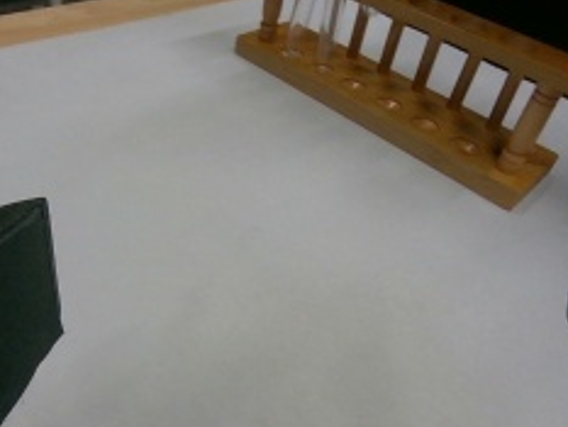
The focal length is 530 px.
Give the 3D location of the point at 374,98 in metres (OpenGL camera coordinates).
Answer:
(0.063, 0.080, -0.371)

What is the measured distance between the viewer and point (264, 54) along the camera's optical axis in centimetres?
40.2

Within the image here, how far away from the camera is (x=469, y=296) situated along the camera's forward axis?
0.866ft

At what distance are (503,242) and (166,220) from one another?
0.605ft

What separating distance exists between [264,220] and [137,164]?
0.081 metres

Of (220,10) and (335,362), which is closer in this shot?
(335,362)

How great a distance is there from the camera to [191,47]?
416mm

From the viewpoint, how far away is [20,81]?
13.36 inches

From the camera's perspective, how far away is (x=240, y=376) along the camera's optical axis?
0.209 meters

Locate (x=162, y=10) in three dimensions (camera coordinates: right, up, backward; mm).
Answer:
(-120, 199, -510)

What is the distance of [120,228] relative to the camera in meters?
0.258

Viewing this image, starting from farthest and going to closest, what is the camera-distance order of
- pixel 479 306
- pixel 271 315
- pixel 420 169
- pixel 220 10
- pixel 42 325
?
pixel 220 10
pixel 420 169
pixel 479 306
pixel 271 315
pixel 42 325

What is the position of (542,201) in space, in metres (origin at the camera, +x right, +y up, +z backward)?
(0.161, 0.008, -0.336)

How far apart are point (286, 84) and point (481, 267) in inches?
7.77

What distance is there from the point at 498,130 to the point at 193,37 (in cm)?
24.6

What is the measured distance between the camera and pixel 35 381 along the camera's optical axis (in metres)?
0.192

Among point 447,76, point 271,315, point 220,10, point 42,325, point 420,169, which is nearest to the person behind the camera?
point 42,325

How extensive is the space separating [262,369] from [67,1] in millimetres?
2057

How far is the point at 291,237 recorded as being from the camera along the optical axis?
0.273 meters

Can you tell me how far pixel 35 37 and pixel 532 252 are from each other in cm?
40.6

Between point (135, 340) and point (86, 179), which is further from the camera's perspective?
point (86, 179)

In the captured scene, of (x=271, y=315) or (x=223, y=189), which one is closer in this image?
(x=271, y=315)

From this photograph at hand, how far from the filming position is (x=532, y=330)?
0.254 meters
